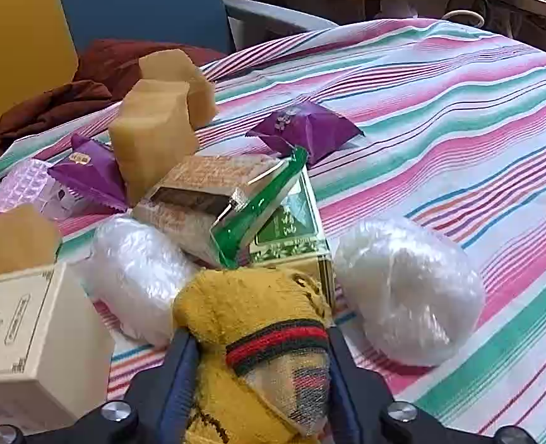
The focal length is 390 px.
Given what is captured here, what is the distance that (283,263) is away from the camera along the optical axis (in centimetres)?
14.3

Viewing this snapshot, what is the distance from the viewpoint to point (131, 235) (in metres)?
0.157

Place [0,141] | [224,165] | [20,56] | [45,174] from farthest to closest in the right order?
1. [20,56]
2. [0,141]
3. [45,174]
4. [224,165]

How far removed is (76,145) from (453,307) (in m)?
0.252

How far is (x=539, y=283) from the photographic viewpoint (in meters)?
0.149

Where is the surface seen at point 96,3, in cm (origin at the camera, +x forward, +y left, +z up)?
(71.9, 39.5, 50.4)

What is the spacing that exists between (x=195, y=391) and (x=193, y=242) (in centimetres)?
6.6

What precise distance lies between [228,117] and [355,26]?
0.782 feet

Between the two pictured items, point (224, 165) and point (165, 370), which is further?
point (224, 165)

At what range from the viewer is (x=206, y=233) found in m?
0.144

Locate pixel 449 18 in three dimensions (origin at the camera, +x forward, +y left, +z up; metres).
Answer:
(0.788, -0.435, 0.502)

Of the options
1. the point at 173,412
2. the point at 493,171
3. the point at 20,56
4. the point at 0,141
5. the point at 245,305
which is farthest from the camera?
the point at 20,56

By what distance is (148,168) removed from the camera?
0.223m

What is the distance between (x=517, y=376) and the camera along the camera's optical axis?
0.387ft

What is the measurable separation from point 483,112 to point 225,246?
0.261 metres

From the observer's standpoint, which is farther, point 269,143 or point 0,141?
point 0,141

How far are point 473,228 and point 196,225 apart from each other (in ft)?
0.458

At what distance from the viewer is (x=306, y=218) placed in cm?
16.0

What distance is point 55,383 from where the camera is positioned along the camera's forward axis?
0.100 metres

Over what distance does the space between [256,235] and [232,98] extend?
0.749 feet

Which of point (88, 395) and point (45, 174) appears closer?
point (88, 395)

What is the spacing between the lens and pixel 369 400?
0.083m

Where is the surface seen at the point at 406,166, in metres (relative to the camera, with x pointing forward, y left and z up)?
(0.234, -0.084, 0.035)
